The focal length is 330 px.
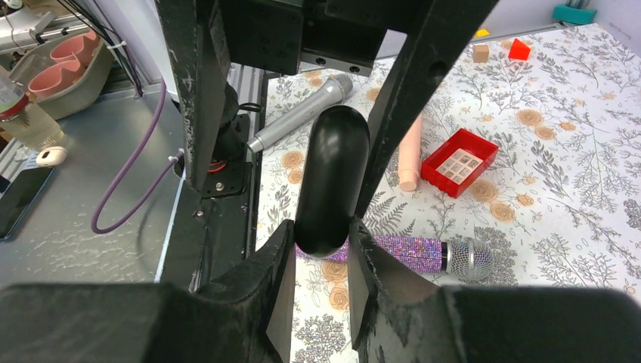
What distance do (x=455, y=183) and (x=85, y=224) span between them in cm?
59.7

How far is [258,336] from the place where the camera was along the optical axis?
0.199ft

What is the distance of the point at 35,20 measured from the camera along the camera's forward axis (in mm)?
1066

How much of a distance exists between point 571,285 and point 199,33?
451 mm

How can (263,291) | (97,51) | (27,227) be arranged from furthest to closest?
(97,51) → (27,227) → (263,291)

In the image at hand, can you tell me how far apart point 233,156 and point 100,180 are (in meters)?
0.268

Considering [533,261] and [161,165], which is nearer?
[533,261]

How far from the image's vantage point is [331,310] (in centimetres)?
40.0

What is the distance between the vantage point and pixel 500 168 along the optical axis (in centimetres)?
48.9

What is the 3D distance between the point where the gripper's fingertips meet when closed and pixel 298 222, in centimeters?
1.9

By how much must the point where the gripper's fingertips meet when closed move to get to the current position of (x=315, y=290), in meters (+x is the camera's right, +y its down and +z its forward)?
(-0.009, 0.116, 0.270)

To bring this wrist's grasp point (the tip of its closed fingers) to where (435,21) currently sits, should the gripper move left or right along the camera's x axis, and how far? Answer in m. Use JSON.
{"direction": "right", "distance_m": 0.041}

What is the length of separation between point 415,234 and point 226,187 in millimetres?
307

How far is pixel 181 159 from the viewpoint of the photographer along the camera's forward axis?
0.609 meters

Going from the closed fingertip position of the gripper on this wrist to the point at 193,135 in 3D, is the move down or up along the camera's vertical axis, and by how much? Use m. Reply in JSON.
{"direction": "up", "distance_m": 0.040}

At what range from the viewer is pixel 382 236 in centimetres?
41.7

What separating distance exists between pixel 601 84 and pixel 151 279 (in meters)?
0.799

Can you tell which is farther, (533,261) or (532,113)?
(532,113)

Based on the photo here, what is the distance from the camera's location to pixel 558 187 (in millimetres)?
455

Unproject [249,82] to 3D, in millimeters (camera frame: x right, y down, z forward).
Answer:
(-166, -230, 733)

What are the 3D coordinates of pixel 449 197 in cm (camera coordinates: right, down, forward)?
(18.2, 1.8, 47.2)

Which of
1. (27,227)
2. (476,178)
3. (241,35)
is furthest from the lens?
(27,227)

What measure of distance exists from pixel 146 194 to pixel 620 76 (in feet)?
2.770

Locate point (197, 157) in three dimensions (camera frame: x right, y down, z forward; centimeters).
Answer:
(-5.8, -1.3, 14.9)

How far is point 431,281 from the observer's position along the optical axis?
0.403 metres

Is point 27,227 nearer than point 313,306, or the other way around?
point 313,306

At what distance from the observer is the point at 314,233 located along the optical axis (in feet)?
0.430
